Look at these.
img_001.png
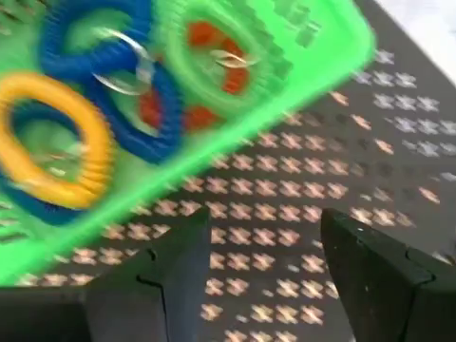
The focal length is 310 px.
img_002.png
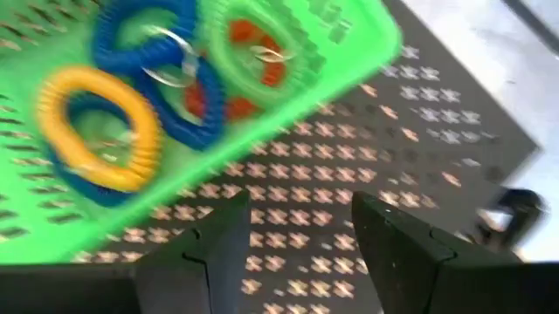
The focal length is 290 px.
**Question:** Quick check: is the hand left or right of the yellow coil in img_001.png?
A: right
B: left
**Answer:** A

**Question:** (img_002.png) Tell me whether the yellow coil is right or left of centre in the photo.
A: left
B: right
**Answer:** A

